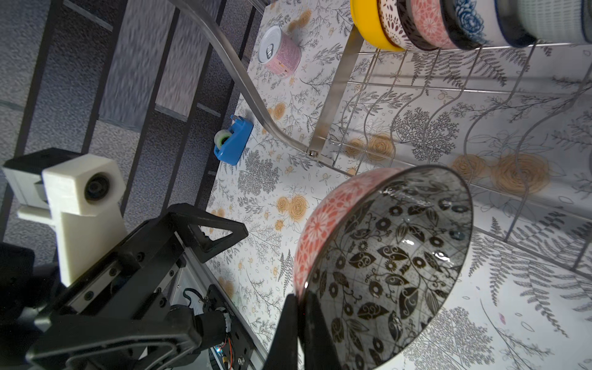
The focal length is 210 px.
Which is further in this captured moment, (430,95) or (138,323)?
(430,95)

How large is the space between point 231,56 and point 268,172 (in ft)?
0.909

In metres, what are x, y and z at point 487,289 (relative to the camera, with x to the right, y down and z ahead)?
(0.187, 0.095, 0.205)

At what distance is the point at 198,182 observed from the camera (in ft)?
2.146

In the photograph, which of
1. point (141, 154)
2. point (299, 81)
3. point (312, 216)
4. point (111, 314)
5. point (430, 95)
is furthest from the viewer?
point (141, 154)

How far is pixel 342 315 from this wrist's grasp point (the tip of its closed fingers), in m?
0.059

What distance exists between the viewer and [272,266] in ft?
1.325

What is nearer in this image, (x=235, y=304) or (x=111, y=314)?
(x=111, y=314)

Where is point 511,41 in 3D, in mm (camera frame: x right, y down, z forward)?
(175, -111, 169)

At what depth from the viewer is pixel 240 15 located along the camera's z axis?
61.9cm

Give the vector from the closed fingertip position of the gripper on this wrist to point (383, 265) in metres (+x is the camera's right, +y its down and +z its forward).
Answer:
(0.062, 0.004, 0.059)

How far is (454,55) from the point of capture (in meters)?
0.260

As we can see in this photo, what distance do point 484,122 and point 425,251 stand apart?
0.594 feet

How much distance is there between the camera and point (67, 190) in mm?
126

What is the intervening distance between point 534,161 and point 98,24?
74.2 cm

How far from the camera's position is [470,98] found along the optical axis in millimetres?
242

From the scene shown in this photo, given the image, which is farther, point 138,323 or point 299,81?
point 299,81

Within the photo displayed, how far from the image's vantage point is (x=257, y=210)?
46.5cm

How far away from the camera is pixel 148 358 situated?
0.447ft

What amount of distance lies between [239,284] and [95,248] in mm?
343

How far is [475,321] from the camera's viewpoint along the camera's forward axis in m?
0.206

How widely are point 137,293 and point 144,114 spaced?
0.495m

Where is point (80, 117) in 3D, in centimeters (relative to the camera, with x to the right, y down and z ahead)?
(-46.9, -13.8, 44.5)

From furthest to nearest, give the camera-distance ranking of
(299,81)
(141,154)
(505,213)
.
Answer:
(141,154) > (299,81) > (505,213)

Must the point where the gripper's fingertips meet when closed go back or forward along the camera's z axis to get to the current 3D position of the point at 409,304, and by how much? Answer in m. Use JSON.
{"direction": "forward", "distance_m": 0.047}

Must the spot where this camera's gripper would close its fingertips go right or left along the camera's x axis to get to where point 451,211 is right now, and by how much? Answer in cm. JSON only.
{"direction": "right", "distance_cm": 9.2}

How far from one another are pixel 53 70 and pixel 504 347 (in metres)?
0.784
